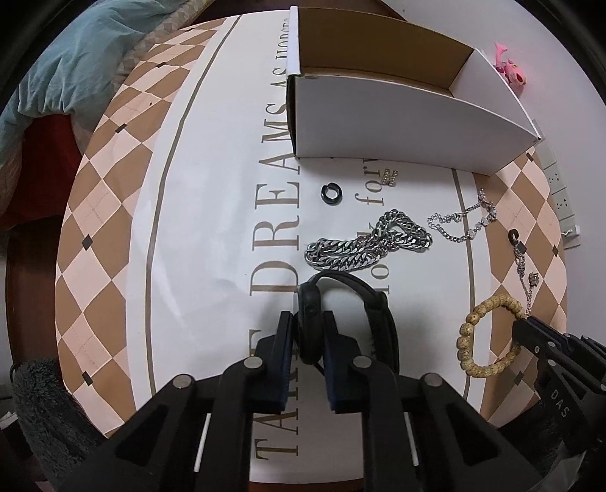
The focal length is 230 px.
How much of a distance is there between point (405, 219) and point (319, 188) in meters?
0.06

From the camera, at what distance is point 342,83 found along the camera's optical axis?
8.2cm

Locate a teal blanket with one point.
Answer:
[57,72]

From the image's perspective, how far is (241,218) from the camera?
0.14m

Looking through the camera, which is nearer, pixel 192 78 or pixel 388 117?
pixel 388 117

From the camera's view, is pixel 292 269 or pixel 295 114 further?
pixel 292 269

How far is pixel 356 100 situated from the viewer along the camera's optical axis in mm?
93

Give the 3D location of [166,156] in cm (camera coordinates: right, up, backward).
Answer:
(-11.0, 8.0, -14.8)

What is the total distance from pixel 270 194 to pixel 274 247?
0.04 m

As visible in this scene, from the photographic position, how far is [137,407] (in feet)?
0.37

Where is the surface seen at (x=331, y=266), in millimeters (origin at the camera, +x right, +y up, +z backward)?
(16, -5, -135)

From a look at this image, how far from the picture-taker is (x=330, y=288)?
13.4cm

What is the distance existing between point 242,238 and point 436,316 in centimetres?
13.4

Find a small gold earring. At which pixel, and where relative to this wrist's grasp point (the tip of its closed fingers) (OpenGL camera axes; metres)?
(390, 177), offset (0.060, 0.091, -0.018)

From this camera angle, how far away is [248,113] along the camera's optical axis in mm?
157

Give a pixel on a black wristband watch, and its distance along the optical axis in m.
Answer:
[356,303], 0.133 m

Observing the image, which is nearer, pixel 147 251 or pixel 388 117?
pixel 388 117

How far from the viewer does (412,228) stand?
0.464 feet

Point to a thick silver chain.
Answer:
[367,246]

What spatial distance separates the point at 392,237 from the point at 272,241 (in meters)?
0.07

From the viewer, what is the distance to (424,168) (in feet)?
0.49

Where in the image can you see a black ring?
(331,193)

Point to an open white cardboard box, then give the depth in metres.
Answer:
[398,125], 0.110 metres
